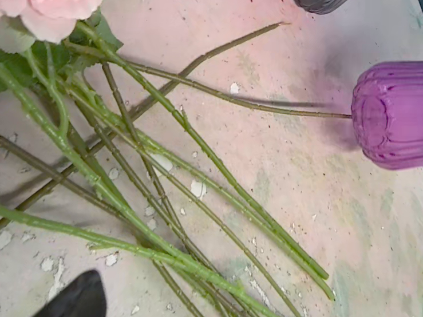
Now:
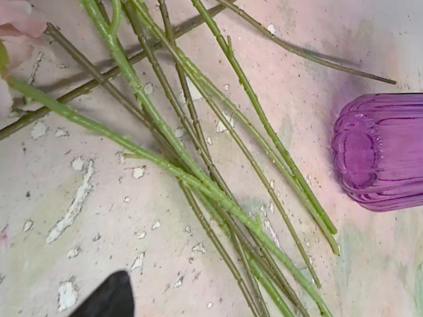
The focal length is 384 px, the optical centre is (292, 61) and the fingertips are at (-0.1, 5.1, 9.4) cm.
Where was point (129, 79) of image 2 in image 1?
[85, 174]
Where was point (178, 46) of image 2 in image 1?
[138, 127]
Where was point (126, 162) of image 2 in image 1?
[97, 252]
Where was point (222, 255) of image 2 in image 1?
out of view
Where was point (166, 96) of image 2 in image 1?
[130, 179]
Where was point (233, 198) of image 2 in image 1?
[211, 266]
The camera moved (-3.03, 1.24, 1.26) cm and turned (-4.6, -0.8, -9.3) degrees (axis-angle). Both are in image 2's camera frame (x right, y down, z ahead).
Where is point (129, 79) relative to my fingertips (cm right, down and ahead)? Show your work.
Match in image 1: (85, 174)
Lens distortion: small
Corrected for the turn = (85, 174) rotated by (4.6, 0.8, 9.3) degrees = (83, 107)
Disparity in x = 83 - 129 = -46 px
Pixels from centre = 83 - 292 = -209 px
Depth = (focal length * move right - pixels from centre * move ahead) / disparity = (384 * (-3.03) - (-209) * 1.26) / (-46) = (-1163.52 - (-263.34)) / (-46) = -900.18 / (-46) = 19.6 cm
Right of the camera = (x - centre x) * depth / focal length = (129 - 292) * 19.6 / 384 = -8.3 cm
Down from the camera = (y - centre y) * depth / focal length = (79 - 61) * 19.6 / 384 = 0.9 cm
From the fingertips = (right, down, depth) - fingertips = (-8.3, 0.9, 19.6) - (-0.1, 5.1, 9.4) = (-8.2, -4.2, 10.2) cm
Between the fingers? no
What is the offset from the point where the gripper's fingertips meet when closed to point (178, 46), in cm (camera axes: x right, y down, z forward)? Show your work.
Match in image 1: (138, 127)
Lens distortion: small
Corrected for the turn = (138, 127) rotated by (4.6, 0.8, 9.3) degrees = (139, 71)
Disparity in x = 139 - 178 = -39 px
Pixels from centre = 139 - 292 = -153 px
Depth = (focal length * move right - pixels from centre * move ahead) / disparity = (384 * (-3.03) - (-153) * 1.26) / (-39) = (-1163.52 - (-192.78)) / (-39) = -970.74 / (-39) = 24.9 cm
Right of the camera = (x - centre x) * depth / focal length = (178 - 292) * 24.9 / 384 = -7.4 cm
Down from the camera = (y - centre y) * depth / focal length = (46 - 61) * 24.9 / 384 = -1.0 cm
From the fingertips = (right, down, depth) - fingertips = (-7.4, -1.0, 24.9) - (-0.1, 5.1, 9.4) = (-7.3, -6.1, 15.5) cm
Between the fingers? no
